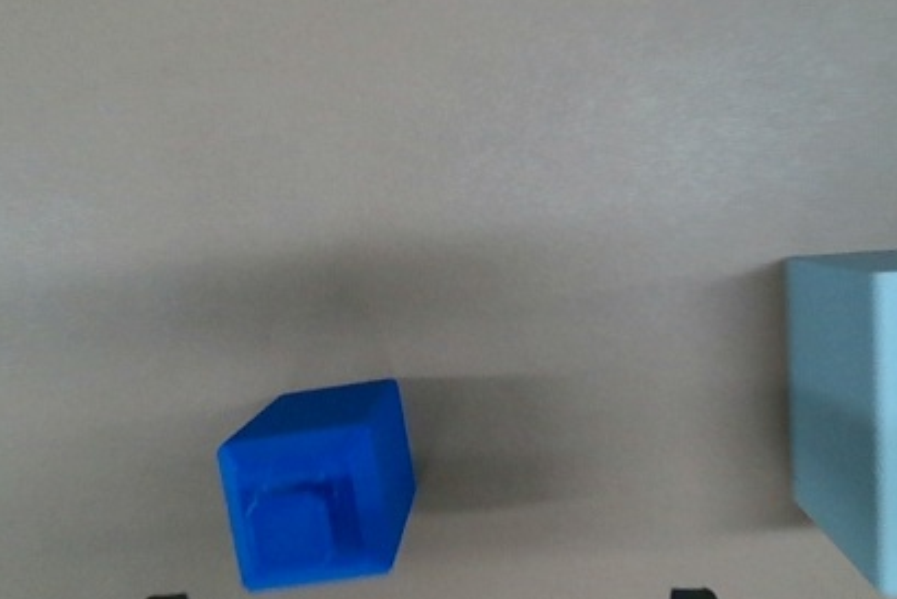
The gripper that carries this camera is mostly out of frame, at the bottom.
### Lateral offset, tool tip to the small bright-blue plastic block at x=319, y=472 in cm? Answer in JSON. Count right as positive.
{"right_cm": -4.1}

### Ignoring left-right and up-down, how far ahead of the fingers along the tool axis is the small bright-blue plastic block at x=319, y=472 in cm? Answer in JSON.
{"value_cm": 8.9}

